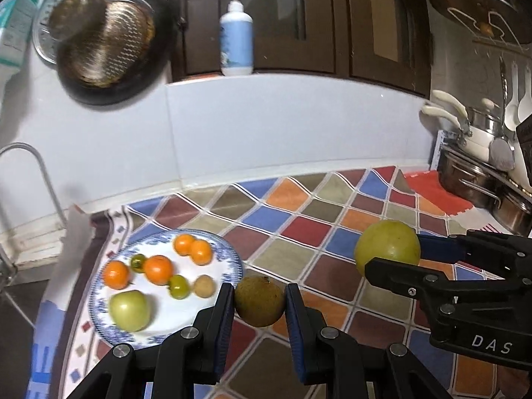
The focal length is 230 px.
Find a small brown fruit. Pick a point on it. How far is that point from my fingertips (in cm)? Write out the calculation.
Where the fingertips would meet: at (258, 291), depth ≈ 13.1 cm
Small brown fruit: at (204, 286), depth ≈ 25.6 cm
Forward = object depth − fingertip depth = 25.6 − 13.1 = 12.5 cm
Right of the fingertips ≈ -6.3 cm
Down from the fingertips ≈ 2.9 cm
Distance = √(forward² + right² + down²) = √(12.5² + (-6.3)² + 2.9²) = 14.3 cm
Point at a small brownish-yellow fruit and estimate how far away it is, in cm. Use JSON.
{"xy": [259, 301], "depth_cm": 10.8}
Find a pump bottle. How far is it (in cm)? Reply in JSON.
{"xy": [236, 37], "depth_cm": 29.6}
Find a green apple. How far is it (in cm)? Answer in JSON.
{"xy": [130, 309], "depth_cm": 20.5}
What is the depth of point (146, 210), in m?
0.401
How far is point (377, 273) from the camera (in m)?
0.133
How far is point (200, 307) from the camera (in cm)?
25.1
